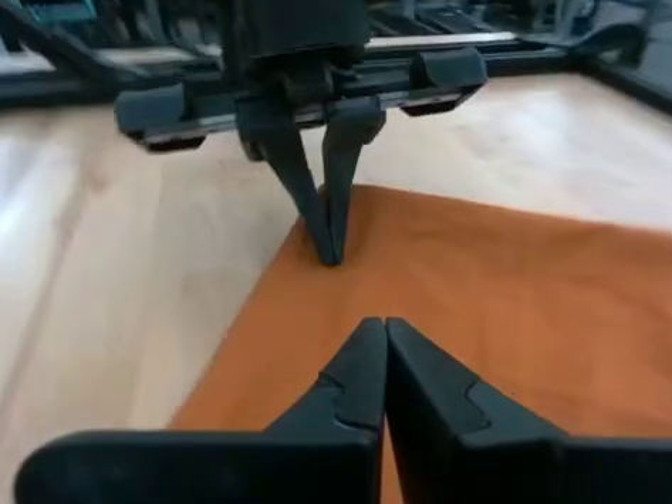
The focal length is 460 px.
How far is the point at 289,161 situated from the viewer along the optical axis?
0.235m

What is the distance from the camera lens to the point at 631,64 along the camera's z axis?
517 millimetres

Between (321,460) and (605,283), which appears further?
(605,283)

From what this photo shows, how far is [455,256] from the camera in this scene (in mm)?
251

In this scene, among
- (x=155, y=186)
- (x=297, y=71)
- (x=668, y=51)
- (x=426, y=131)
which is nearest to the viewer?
(x=297, y=71)

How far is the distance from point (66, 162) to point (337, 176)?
9.48 inches

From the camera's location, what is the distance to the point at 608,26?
503 millimetres

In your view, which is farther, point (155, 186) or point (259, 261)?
point (155, 186)

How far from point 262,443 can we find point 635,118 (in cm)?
48.0

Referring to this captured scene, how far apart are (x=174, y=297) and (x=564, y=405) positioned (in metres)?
0.184

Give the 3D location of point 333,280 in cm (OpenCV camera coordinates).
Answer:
(-0.1, 1.5, 24.1)

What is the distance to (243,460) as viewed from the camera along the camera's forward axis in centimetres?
3.5

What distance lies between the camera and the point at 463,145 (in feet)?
1.207

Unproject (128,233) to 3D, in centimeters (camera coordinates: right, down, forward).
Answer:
(-12.5, -1.1, 28.1)

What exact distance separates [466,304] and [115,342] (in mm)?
165

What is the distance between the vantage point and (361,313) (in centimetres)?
22.1

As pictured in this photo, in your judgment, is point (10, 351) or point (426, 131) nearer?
point (10, 351)

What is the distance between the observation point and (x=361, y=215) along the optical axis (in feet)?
0.931

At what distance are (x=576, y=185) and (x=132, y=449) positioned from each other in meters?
0.339

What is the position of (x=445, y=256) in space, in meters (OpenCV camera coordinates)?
(0.060, 0.002, 0.252)

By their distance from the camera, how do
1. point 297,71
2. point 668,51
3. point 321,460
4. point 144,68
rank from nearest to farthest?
point 321,460 → point 297,71 → point 144,68 → point 668,51

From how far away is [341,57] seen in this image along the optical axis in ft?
0.728

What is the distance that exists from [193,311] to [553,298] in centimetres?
17.6
